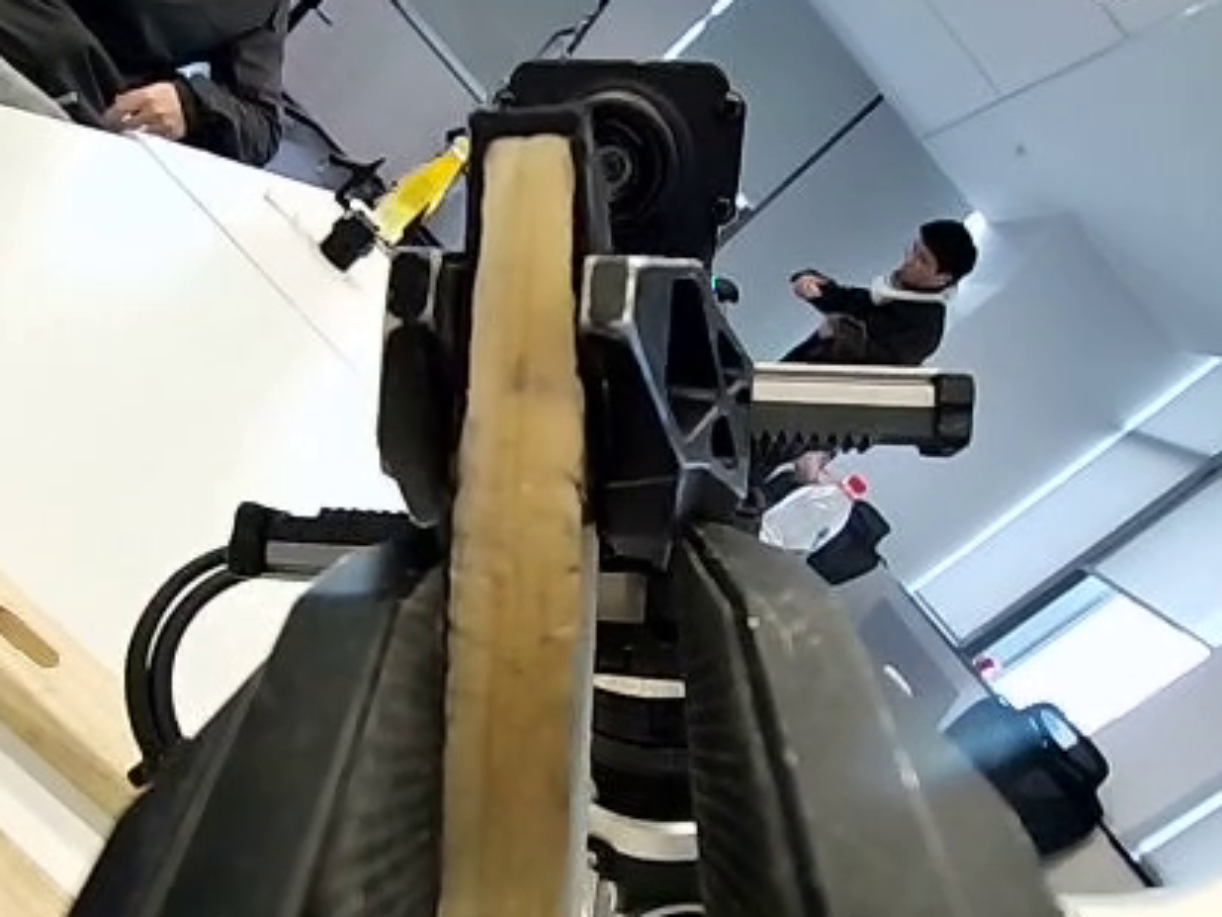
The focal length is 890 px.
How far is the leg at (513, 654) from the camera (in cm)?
8.1
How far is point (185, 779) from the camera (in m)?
0.06
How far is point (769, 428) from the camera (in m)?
0.18
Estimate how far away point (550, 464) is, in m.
0.09
